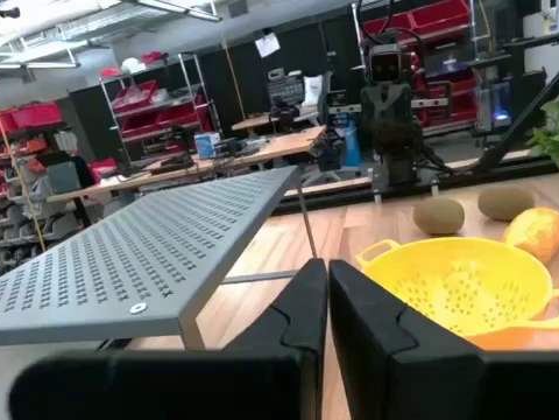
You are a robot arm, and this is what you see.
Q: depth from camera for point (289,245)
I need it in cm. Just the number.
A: 63.7
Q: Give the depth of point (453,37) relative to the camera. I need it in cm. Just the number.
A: 391.6
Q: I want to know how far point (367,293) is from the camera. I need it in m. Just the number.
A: 0.081
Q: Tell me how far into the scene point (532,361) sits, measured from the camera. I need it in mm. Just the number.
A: 34
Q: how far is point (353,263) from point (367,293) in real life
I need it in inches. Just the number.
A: 17.9
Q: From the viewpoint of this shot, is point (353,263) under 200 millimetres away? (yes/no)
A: no
